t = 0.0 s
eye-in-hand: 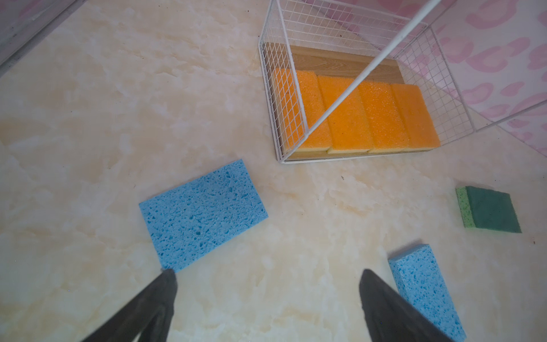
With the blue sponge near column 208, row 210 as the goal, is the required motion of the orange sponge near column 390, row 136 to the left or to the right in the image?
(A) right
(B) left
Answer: (B) left
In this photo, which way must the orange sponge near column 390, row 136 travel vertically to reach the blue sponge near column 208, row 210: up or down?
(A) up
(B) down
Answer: (B) down
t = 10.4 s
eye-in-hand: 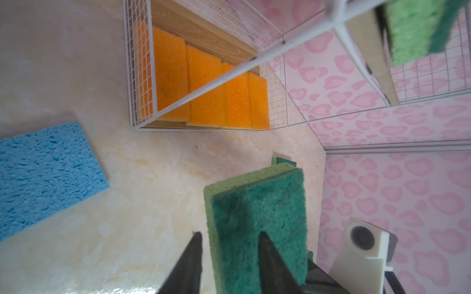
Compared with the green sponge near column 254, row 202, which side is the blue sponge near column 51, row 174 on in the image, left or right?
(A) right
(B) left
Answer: (B) left
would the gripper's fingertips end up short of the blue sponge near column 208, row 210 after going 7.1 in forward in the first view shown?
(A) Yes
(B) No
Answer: (B) No
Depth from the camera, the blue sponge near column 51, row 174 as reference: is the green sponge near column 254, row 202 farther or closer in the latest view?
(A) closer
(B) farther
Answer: (A) closer
